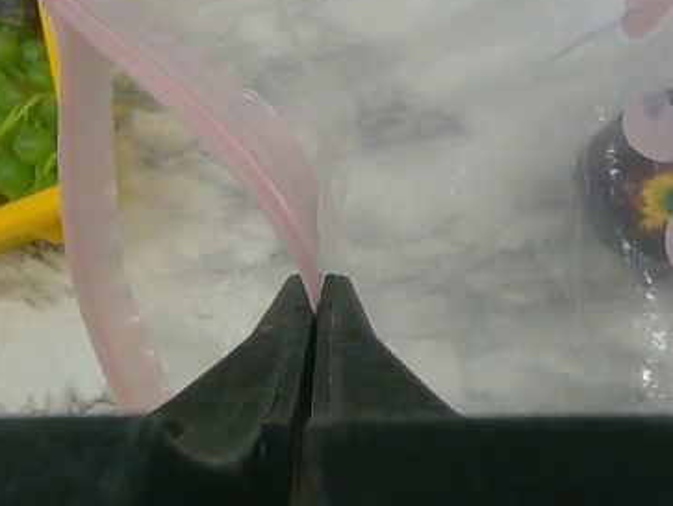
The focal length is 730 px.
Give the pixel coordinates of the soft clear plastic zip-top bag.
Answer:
(495, 121)

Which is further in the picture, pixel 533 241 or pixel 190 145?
pixel 190 145

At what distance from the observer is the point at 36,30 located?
38.0 centimetres

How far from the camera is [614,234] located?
329 millimetres

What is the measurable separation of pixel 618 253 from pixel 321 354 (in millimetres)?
258

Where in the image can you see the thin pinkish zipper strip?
[182,52]

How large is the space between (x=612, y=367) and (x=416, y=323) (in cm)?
8.9

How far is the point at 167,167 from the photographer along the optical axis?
1.268 feet

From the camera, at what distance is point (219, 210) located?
0.375 m

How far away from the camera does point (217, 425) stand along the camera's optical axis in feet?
0.259

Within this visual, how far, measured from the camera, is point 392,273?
34.9 cm

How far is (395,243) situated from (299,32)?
0.126 m

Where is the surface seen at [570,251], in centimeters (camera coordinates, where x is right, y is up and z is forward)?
(10.7, 0.1, 33.2)

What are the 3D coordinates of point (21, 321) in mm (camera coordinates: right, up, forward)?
(-166, -36, 390)

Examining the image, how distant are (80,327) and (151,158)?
0.311ft

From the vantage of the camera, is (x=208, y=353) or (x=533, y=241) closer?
(x=533, y=241)

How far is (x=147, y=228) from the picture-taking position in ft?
1.256

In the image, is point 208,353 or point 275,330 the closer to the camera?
point 275,330

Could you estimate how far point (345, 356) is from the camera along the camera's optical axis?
10.2 centimetres
